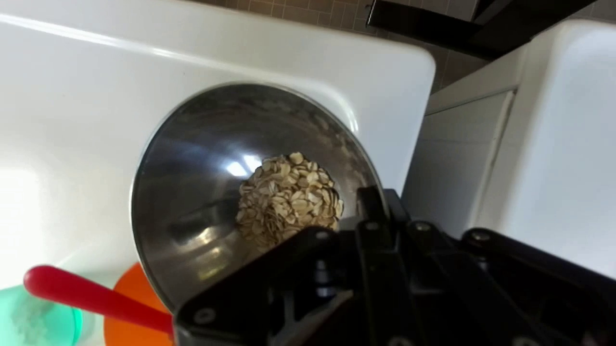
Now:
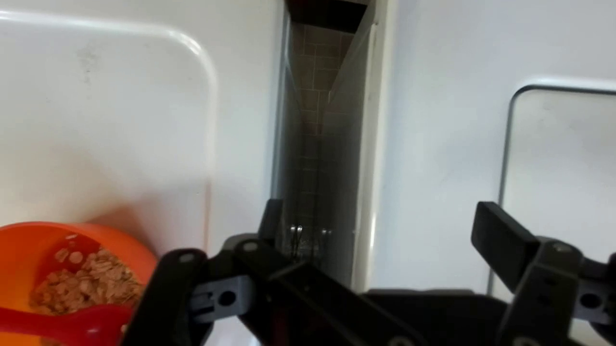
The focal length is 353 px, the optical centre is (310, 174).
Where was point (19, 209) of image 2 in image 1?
hidden
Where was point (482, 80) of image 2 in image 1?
out of view
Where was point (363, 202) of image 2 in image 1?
hidden
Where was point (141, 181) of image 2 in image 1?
hidden
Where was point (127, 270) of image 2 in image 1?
hidden
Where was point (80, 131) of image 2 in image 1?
hidden
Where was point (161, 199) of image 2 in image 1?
hidden
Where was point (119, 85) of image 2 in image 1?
hidden
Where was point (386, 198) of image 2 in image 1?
hidden
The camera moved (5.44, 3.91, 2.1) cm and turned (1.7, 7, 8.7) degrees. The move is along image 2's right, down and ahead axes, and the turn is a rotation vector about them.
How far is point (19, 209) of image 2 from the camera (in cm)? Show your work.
In image 1: hidden, so can't triangulate
Depth by eye ≈ 22.4 cm
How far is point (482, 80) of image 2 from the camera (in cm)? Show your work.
In image 1: out of view, so can't triangulate
Depth by eye ≈ 22.2 cm
